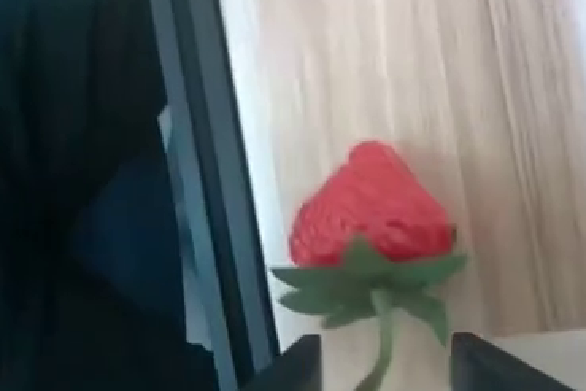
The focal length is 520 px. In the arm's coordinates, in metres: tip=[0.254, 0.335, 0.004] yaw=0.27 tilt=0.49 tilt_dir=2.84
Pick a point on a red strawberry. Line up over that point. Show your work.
Red strawberry: pixel (370, 213)
Going straight down, the gripper lands at: (402, 338)
Offset right in the image ≈ 0.004 m
Offset up in the image ≈ 0.029 m
Image right, in the arm's axes = (cos(yaw), sin(yaw)) = (cos(0.27), sin(0.27)) = (0.964, 0.267)
Image up, in the arm's axes = (-sin(yaw), cos(yaw)) = (-0.267, 0.964)
Move = offset right × image right + offset up × image up = 0.004 × (0.964, 0.267) + 0.029 × (-0.267, 0.964) = (-0.004, 0.029) m
Goal = tip + move = (0.254, 0.335) + (-0.004, 0.029) = (0.250, 0.364) m
Length of the move = √((-0.004)² + 0.029²) = 0.029 m
Lined up already (within 0.02 m)? 0.029 ≥ 0.02, so no
